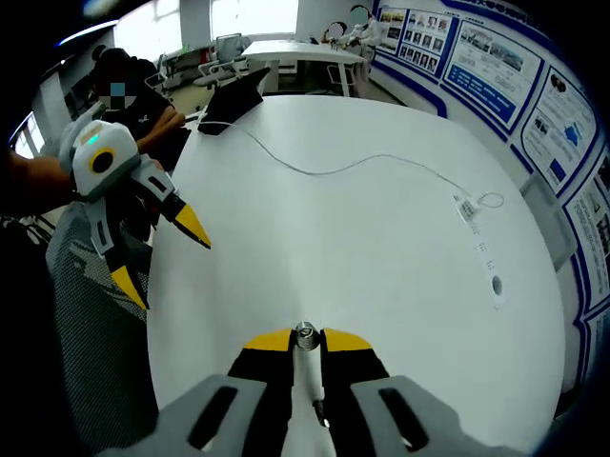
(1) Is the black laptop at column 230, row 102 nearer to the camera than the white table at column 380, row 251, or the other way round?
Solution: white table
